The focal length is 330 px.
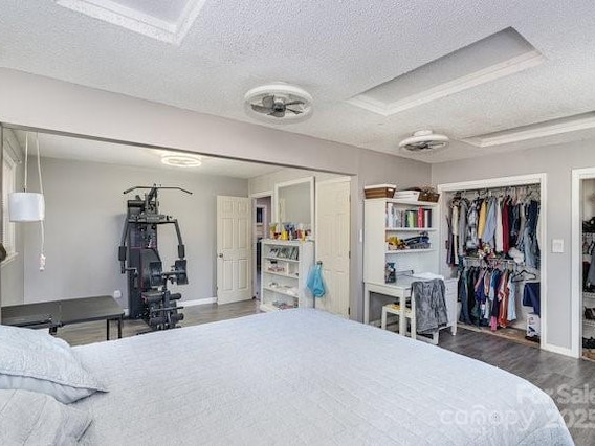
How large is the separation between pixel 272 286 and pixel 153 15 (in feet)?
14.4

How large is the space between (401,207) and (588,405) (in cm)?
255

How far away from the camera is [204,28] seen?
1609mm

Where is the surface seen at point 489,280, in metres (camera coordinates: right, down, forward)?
(2.46, 0.73, 4.35)

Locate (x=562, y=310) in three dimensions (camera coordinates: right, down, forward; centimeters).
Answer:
(281, 93, 363)

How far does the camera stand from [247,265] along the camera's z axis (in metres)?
6.30

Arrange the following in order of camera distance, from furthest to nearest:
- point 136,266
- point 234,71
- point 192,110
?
point 136,266, point 192,110, point 234,71

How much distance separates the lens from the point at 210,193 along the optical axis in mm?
6016

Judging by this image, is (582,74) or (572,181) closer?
(582,74)

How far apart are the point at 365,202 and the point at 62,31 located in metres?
3.17

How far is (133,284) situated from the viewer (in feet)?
16.0

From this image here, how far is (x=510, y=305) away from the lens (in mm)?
4194

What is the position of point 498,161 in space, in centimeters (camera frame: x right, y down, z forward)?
(245, -75, 416)

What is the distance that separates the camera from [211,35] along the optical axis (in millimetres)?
1662

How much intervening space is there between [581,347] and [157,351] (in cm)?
418

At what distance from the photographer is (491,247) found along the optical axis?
172 inches

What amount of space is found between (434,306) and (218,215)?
376 cm

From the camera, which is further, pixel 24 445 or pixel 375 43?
pixel 375 43

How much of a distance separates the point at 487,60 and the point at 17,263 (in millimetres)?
5187

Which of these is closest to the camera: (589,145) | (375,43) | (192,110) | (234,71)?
(375,43)

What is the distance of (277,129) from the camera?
10.6 ft

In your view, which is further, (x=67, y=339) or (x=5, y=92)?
(x=67, y=339)

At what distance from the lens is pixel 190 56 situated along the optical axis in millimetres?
1875
